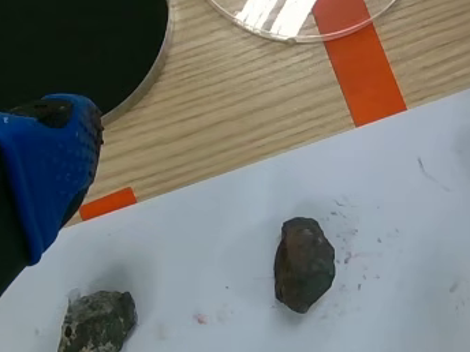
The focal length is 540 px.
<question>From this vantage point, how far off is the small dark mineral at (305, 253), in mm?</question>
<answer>approx. 164 mm</answer>
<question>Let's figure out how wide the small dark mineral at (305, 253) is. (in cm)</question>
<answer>approx. 1.9 cm</answer>
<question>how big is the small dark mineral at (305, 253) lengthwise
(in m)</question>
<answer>approx. 0.029 m</answer>
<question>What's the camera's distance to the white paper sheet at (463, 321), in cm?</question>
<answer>approx. 18.1 cm</answer>
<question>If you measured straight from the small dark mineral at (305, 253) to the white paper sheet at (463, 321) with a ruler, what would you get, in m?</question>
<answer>approx. 0.064 m</answer>
